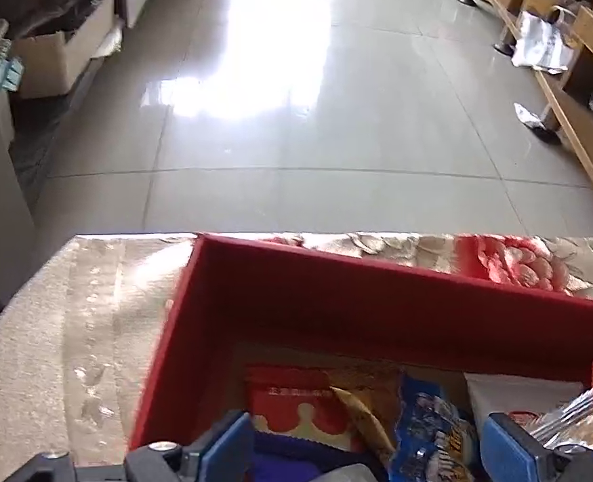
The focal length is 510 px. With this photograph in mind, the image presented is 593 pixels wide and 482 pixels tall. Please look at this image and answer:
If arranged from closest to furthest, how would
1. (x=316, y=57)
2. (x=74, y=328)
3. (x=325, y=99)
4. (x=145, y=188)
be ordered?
(x=74, y=328) < (x=145, y=188) < (x=325, y=99) < (x=316, y=57)

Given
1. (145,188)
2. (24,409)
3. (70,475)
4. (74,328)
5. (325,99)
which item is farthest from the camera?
(325,99)

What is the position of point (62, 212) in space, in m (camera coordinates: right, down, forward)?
(-0.349, -0.050, 0.691)

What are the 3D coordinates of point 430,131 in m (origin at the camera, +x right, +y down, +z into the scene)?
(0.245, -0.209, 0.905)

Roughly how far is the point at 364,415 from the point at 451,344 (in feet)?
0.208

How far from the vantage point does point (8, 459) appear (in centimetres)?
21.2

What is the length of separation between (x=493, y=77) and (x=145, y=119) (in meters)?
0.784

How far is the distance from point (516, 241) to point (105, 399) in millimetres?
280

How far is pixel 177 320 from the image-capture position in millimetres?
195

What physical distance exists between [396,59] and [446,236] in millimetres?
877

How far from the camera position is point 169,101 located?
89.9 cm

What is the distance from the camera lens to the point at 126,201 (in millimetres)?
715

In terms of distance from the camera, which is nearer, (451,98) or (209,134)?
(209,134)

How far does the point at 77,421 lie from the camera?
229mm

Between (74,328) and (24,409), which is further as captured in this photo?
(74,328)

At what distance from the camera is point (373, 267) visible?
0.221 meters

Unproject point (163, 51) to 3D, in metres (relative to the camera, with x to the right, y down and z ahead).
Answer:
(-0.300, -0.420, 1.033)

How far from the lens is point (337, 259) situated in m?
0.222

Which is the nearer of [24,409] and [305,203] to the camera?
[24,409]

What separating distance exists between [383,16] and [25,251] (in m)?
1.126

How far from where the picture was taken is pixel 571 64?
80.0 centimetres

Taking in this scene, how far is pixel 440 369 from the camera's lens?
25.7 centimetres

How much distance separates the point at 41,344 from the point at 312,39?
1.024 m
